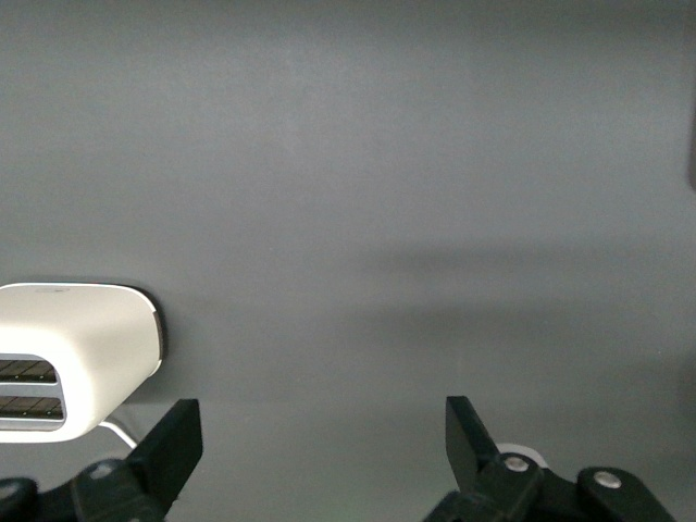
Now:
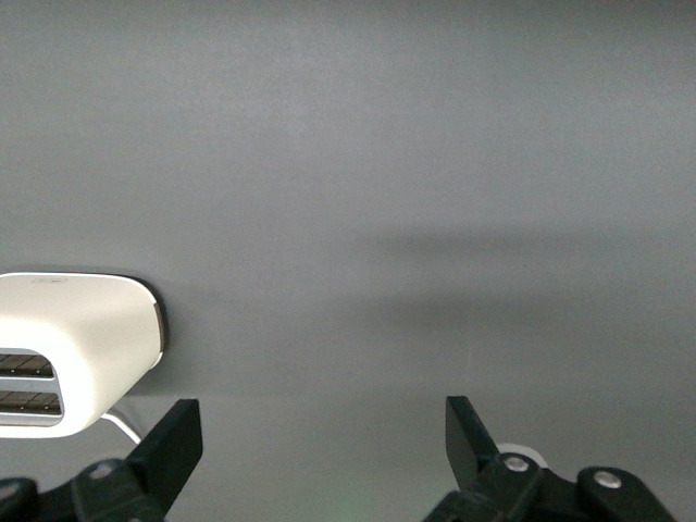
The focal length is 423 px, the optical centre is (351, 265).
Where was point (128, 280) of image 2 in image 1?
[129, 289]
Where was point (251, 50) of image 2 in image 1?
[247, 69]
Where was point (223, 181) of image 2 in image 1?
[221, 193]
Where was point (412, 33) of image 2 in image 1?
[400, 52]
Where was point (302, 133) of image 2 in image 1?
[296, 147]
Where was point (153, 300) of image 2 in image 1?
[153, 309]
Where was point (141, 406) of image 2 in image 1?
[140, 414]
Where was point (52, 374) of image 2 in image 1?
[55, 379]
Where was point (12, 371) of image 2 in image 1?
[16, 377]
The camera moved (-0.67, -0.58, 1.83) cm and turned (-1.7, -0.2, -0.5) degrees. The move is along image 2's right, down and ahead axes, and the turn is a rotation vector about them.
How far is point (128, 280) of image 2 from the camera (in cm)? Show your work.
In image 1: (129, 289)
Lens distortion: small
With the camera's turn undone = (129, 289) rotated by (1.7, 0.2, 0.5) degrees = (131, 274)
Shift in y = 274 - 280 = -6 px, too small to triangulate
Depth: about 53.3 cm
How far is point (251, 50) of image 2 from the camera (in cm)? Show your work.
In image 1: (247, 69)
Lens distortion: small
With the camera's turn undone = (247, 69) rotated by (1.7, 0.2, 0.5) degrees = (249, 53)
Shift in y = 53 - 50 = 3 px, too small to triangulate
Depth: about 46.1 cm
